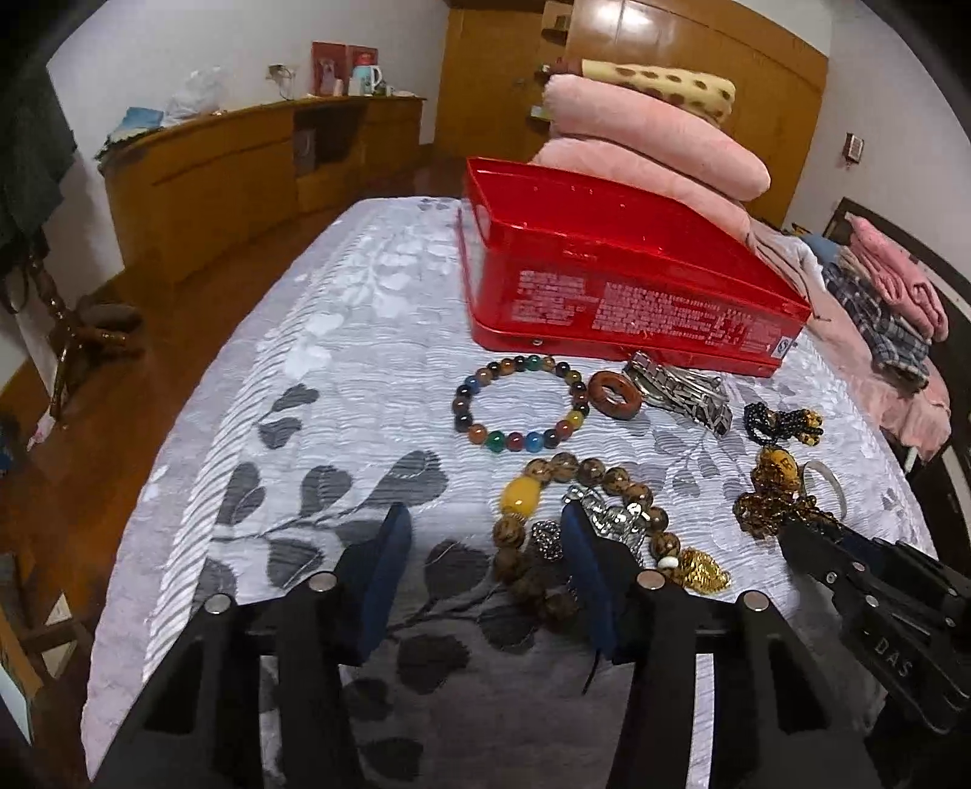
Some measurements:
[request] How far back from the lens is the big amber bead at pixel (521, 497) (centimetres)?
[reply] 12.9 cm.
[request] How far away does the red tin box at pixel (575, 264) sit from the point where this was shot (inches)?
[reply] 6.3 in.
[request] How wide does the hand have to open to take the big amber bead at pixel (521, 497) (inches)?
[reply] 0.5 in.
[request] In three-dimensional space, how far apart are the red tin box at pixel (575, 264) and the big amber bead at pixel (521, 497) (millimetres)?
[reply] 108 mm.
